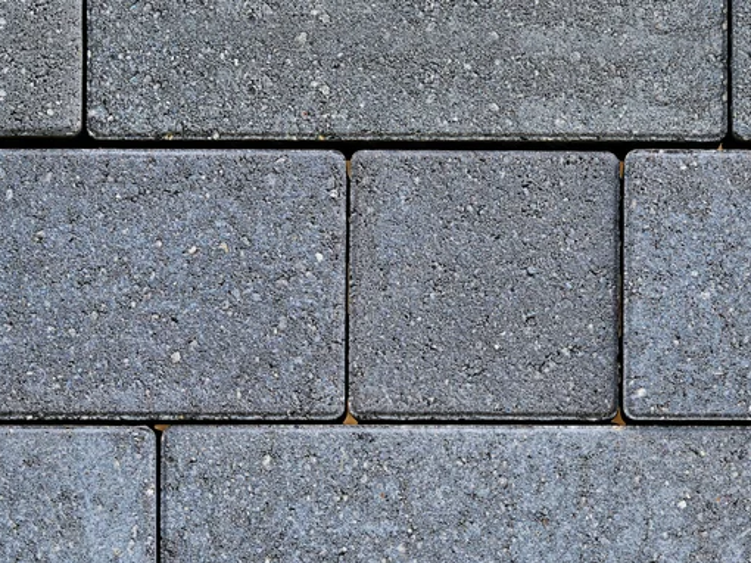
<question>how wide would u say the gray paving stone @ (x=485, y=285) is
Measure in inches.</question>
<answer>Close to 5.9 inches.</answer>
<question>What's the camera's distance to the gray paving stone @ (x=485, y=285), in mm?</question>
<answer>About 777 millimetres.</answer>
